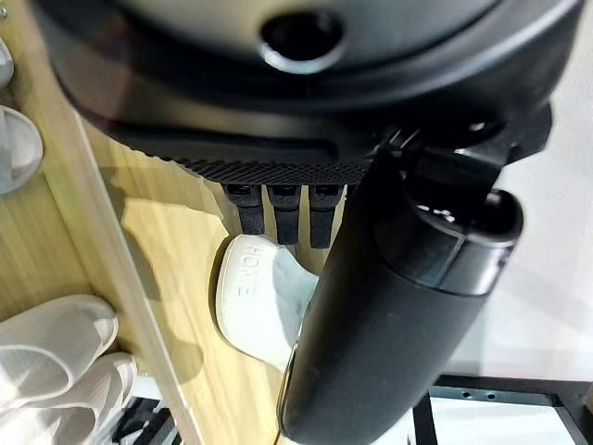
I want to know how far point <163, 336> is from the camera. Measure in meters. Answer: Around 0.139 m
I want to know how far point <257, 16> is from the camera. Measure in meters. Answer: Around 0.040 m
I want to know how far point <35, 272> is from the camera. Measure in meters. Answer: Around 0.351 m
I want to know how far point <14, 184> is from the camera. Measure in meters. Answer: Around 0.310 m
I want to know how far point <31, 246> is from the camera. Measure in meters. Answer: Around 0.349 m
